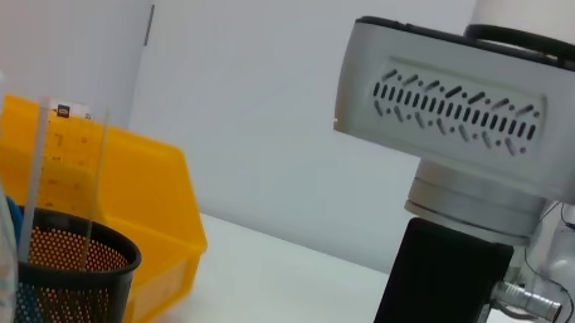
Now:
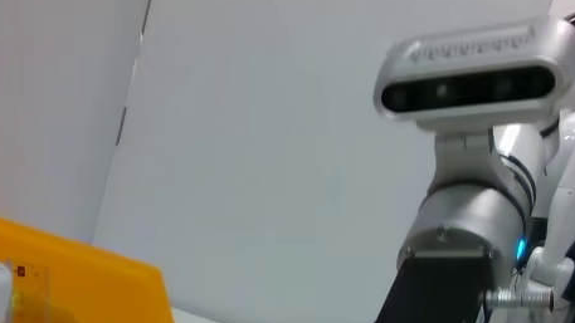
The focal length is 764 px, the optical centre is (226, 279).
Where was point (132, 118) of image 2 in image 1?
[160, 16]
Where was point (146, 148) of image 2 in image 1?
[175, 48]
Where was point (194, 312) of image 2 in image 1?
[224, 218]
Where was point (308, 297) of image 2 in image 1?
[340, 201]
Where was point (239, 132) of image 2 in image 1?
[270, 28]
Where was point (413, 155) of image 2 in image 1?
hidden
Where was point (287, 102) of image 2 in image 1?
out of view
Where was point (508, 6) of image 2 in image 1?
out of view
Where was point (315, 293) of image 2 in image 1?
[347, 197]
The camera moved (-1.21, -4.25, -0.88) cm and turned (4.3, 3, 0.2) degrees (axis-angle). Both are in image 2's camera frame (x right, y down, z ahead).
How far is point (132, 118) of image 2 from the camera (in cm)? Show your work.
In image 1: (160, 16)
Lens distortion: small
Without the rotation = (160, 16) rotated by (-4.3, -3, -0.2) degrees = (121, 78)
Disparity in y = 78 - 118 = -40 px
Pixels from centre = 78 - 279 = -201 px
Depth = (focal length · move down - pixels from centre · move ahead) / disparity = (764 · (-4.25) - (-201) · (-0.88)) / (-40) = (-3247 - 176.88) / (-40) = -3423.88 / (-40) = 85.6 cm
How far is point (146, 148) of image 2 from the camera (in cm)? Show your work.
In image 1: (175, 48)
Lens distortion: small
Without the rotation = (175, 48) rotated by (-4.3, -3, -0.2) degrees = (135, 109)
Disparity in y = 109 - 148 = -39 px
Pixels from centre = 109 - 279 = -170 px
Depth = (focal length · move down - pixels from centre · move ahead) / disparity = (764 · (-4.25) - (-170) · (-0.88)) / (-39) = (-3247 - 149.6) / (-39) = -3396.6 / (-39) = 87.1 cm
